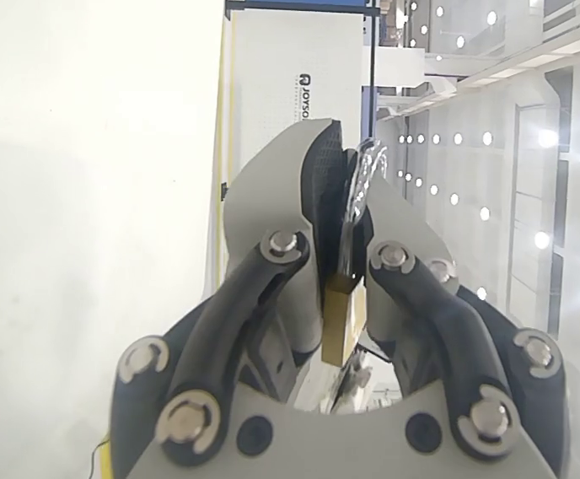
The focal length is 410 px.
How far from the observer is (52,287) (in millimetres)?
323

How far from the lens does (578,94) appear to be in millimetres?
5656

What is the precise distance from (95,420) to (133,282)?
125mm

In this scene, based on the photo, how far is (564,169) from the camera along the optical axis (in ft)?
20.022

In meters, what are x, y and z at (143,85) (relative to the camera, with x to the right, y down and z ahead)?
(-0.152, -0.158, 0.419)

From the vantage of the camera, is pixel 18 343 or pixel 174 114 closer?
pixel 18 343

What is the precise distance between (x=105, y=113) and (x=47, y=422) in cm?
24.0

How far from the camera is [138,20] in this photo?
15.20 inches

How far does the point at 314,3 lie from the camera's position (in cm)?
279.0

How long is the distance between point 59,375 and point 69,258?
0.087 metres

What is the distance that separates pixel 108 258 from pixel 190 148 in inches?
9.54

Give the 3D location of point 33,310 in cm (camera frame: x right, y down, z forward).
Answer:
(-16.9, 4.6, 30.3)

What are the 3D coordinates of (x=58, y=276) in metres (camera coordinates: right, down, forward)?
(-0.168, 0.025, 0.328)

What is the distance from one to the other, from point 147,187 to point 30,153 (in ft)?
0.624

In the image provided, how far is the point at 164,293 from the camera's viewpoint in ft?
1.846

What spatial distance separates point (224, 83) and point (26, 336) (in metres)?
3.138

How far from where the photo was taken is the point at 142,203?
46.1cm

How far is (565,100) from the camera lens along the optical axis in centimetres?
573.4

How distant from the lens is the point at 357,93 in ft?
9.585
